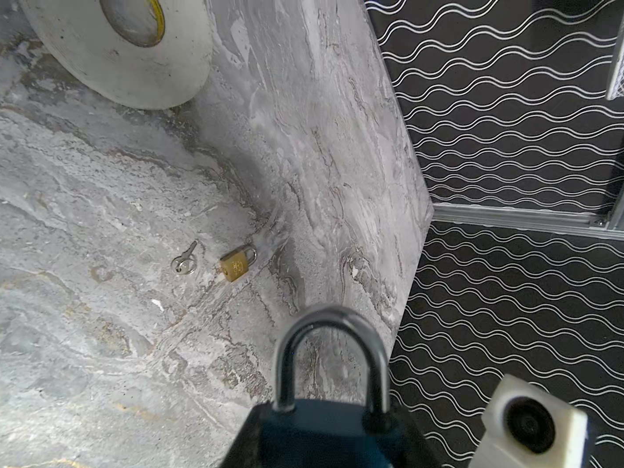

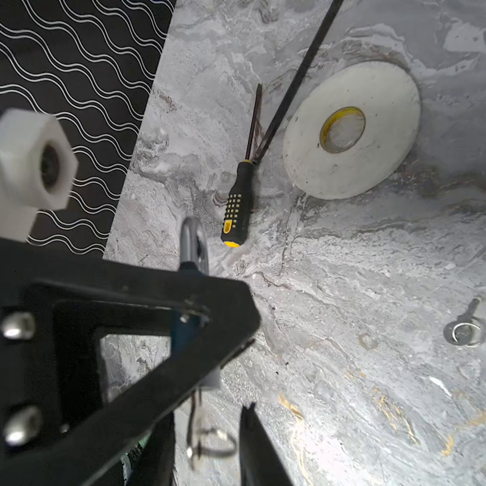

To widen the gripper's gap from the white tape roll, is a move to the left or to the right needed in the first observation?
right
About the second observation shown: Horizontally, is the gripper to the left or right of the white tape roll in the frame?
left
